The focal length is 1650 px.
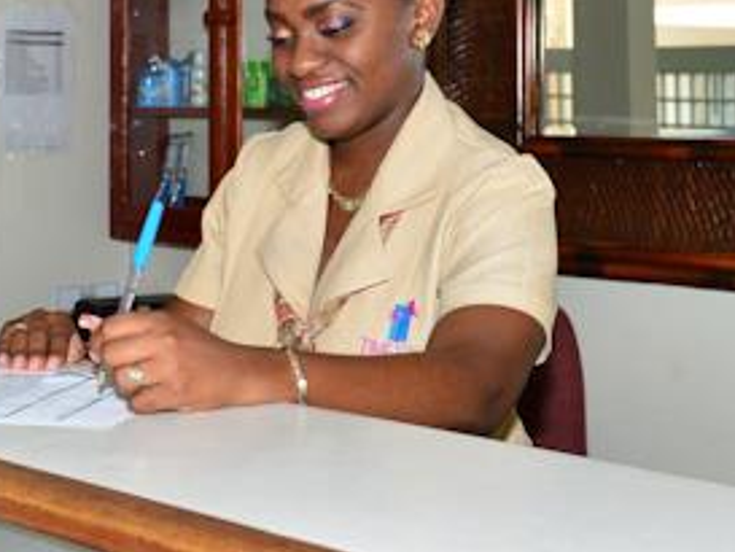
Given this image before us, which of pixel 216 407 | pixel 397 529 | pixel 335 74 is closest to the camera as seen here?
pixel 397 529

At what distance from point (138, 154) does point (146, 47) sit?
0.97 feet

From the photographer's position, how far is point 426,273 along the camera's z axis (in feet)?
5.81

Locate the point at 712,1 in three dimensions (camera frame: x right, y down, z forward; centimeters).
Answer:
(71, -57, 341)

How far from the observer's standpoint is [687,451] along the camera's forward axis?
3534mm

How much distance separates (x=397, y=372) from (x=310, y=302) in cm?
42

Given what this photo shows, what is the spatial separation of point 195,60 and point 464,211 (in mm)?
2768

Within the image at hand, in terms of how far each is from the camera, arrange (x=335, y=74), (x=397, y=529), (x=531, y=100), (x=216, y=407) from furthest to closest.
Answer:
(x=531, y=100) → (x=335, y=74) → (x=216, y=407) → (x=397, y=529)

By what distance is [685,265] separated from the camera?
3475 millimetres

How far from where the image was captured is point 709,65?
342 centimetres

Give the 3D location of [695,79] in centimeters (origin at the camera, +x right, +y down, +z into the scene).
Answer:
(68, -41, 343)

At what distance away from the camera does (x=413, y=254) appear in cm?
178

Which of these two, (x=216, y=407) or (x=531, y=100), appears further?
(x=531, y=100)

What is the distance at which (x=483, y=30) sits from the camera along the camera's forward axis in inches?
147

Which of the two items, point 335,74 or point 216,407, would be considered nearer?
point 216,407

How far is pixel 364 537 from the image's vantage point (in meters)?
0.97

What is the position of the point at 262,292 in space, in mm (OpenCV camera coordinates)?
(-125, 19, 1953)

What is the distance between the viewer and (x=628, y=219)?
3563mm

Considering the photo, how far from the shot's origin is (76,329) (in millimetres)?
1687

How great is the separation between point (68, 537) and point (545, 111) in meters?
2.73

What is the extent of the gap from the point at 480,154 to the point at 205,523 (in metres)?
0.87

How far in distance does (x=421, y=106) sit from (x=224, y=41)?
2348mm
